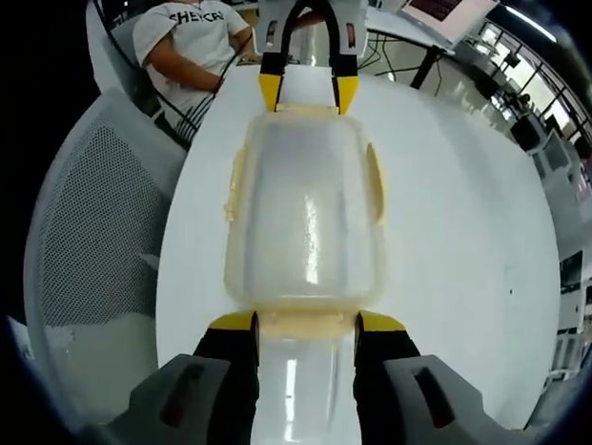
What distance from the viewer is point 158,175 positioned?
23.4 centimetres

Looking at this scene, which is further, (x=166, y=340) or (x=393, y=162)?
(x=393, y=162)

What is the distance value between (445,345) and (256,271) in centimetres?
27.3

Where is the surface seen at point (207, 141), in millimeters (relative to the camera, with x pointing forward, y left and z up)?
(273, 137, 124)

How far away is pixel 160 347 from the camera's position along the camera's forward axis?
0.17 meters

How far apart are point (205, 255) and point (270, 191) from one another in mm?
106

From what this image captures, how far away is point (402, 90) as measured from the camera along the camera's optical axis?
1.179 feet

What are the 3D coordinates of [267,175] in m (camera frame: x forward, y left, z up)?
(0.212, 0.031, 0.051)

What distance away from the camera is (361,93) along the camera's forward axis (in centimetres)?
33.3

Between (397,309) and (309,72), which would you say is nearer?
(397,309)

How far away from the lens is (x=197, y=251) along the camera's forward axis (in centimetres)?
21.8

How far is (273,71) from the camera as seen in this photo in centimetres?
14.2

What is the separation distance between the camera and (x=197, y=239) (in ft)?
0.73

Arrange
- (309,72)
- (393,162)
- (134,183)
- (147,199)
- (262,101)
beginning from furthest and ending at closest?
1. (309,72)
2. (262,101)
3. (393,162)
4. (147,199)
5. (134,183)

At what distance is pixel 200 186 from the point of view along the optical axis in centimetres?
24.6

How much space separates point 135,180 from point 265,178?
179mm

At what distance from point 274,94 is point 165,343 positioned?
0.30 m

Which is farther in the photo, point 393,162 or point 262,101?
point 262,101

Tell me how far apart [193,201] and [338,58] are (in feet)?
0.76

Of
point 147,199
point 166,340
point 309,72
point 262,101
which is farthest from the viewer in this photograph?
point 309,72

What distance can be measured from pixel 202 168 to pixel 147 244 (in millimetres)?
134

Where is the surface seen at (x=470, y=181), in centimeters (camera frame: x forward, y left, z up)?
(27.8, -33.8, 8.0)

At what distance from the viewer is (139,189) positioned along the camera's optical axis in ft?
0.68
